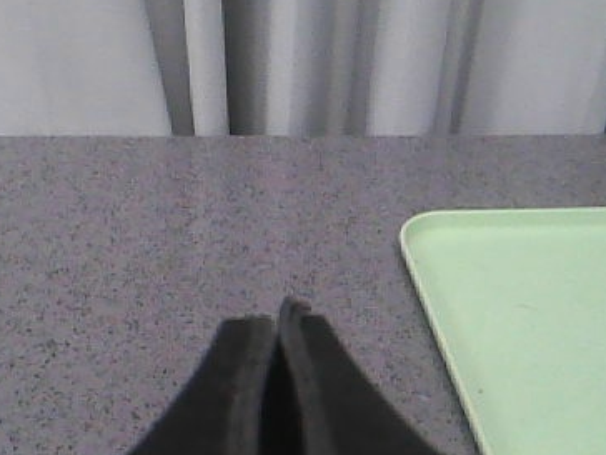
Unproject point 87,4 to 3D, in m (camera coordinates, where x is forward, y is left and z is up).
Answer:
(0.570, 0.154, 0.159)

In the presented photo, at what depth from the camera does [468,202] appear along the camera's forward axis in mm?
563

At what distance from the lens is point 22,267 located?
473 millimetres

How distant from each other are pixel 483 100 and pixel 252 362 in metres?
0.599

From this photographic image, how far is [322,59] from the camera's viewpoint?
639 mm

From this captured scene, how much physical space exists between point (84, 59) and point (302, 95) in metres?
0.169

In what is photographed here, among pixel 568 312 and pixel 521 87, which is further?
pixel 521 87

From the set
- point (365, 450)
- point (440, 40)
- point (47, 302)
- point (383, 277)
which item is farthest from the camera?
point (440, 40)

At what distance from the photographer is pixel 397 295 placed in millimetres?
468

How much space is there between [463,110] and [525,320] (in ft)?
0.899

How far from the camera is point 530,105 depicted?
664 mm

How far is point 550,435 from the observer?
1.252ft

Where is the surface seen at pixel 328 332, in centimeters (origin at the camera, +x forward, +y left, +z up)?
(11.4, -0.4, -1.4)

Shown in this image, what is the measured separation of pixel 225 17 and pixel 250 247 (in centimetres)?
20.3

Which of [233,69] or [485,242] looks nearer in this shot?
[485,242]

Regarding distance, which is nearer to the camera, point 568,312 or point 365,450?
point 365,450

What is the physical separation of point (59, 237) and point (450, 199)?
262 mm

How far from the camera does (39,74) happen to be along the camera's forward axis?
596 millimetres

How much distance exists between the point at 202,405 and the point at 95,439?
296mm

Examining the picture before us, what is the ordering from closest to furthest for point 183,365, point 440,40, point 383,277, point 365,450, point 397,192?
point 365,450 < point 183,365 < point 383,277 < point 397,192 < point 440,40

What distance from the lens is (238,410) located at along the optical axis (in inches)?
3.59

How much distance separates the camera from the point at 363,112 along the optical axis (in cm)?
66.5

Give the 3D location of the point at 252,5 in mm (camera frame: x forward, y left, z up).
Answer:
(607, 38, 167)
